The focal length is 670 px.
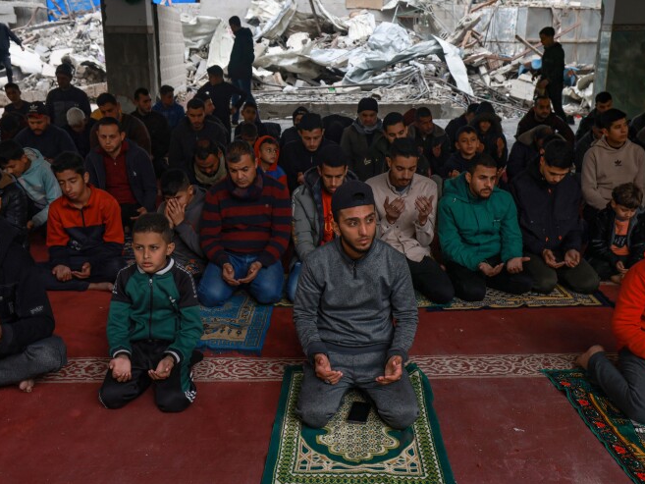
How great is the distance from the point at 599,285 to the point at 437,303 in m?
1.25

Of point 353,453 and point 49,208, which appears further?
point 49,208

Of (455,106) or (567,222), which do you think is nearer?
(567,222)

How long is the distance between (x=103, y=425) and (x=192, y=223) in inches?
81.0

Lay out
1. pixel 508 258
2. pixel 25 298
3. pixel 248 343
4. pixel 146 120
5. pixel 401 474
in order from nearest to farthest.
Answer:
1. pixel 401 474
2. pixel 25 298
3. pixel 248 343
4. pixel 508 258
5. pixel 146 120

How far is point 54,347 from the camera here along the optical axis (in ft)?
11.2

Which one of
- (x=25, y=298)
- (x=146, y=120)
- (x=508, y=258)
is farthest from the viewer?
(x=146, y=120)

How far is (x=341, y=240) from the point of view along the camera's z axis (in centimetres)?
316

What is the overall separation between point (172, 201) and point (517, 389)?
273cm

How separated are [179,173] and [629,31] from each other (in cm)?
688

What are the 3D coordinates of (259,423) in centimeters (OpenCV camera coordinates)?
(-29, 84, 313)

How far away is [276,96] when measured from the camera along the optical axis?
14.4 m

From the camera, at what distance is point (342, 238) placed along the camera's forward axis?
3.13 meters

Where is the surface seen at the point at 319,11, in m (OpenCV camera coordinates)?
(-0.08, -6.60, 19.09)

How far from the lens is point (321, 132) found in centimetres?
592

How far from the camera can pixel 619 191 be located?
479cm

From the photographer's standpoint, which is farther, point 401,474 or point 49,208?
point 49,208

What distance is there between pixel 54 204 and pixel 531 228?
340 cm

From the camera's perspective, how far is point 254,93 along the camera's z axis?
48.3ft

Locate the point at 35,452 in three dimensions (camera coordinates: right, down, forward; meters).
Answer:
(-1.23, 0.91, 2.92)

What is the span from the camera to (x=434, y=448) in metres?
2.90

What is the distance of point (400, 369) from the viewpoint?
299 cm

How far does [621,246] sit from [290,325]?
8.47 ft
